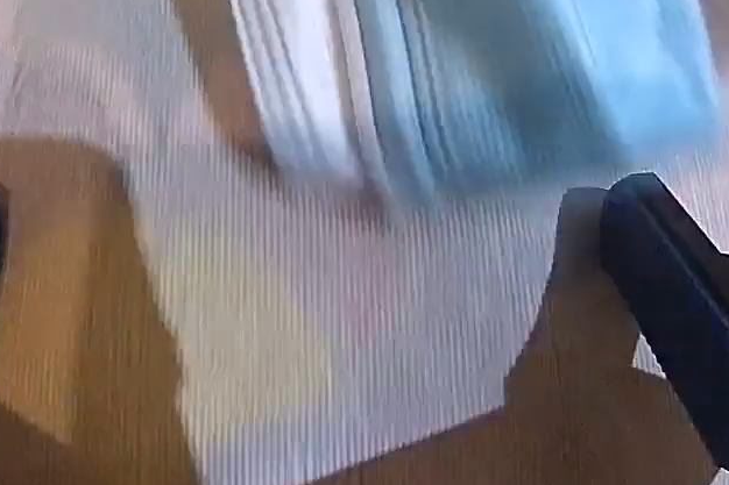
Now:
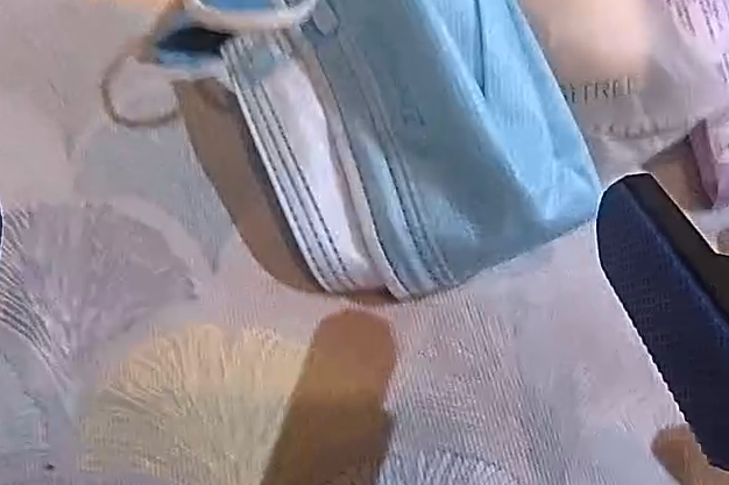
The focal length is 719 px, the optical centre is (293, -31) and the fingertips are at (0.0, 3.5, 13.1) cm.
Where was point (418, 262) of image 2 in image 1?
[423, 170]
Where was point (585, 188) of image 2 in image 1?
[685, 93]
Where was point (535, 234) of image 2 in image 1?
[603, 148]
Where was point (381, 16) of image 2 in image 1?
out of view
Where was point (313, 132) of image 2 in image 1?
out of view
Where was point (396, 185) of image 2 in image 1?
[408, 50]
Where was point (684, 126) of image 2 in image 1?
out of view
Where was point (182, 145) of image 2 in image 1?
out of view
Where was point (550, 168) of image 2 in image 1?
[645, 53]
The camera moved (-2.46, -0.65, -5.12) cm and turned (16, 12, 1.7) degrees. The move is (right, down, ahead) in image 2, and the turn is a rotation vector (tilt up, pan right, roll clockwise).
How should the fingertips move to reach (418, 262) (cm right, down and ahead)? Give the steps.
Match in image 1: (423, 170)
Lens distortion: too large to triangulate
Depth by eye ≈ 14.2 cm
Right of the camera ≈ 2.7 cm
Down from the camera ≈ 6.2 cm
Offset = (right, down, depth) - fingertips = (2.7, 6.2, 14.2) - (0.0, 3.5, 13.1) = (2.7, 2.7, 1.1) cm
Between the fingers? no
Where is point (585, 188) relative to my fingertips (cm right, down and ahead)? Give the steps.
Match in image 1: (685, 93)
Lens distortion: too large to triangulate
Depth by eye ≈ 14.4 cm
Right of the camera ≈ 6.4 cm
Down from the camera ≈ 4.8 cm
Offset = (right, down, depth) - fingertips = (6.4, 4.8, 14.4) - (0.0, 3.5, 13.1) = (6.4, 1.3, 1.3) cm
Between the fingers? no
